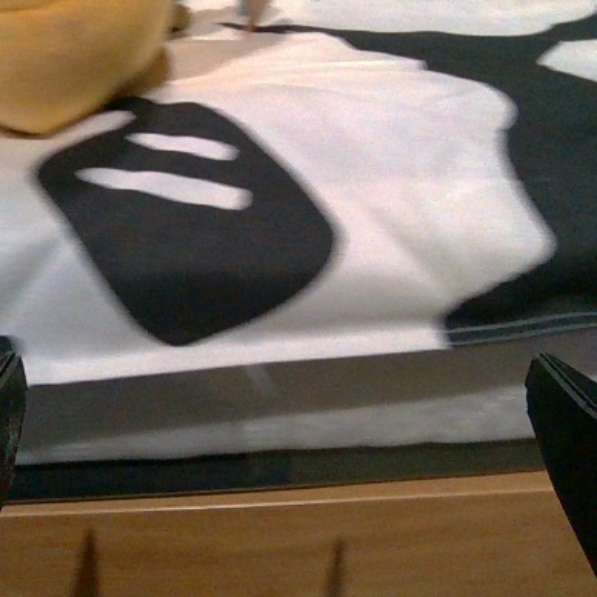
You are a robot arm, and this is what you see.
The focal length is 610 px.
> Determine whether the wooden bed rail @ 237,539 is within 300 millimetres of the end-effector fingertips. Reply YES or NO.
YES
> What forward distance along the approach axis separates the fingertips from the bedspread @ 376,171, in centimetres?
9.6 centimetres
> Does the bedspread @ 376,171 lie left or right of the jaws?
Right
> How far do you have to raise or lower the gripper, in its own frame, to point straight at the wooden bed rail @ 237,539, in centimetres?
Down 12.1 centimetres
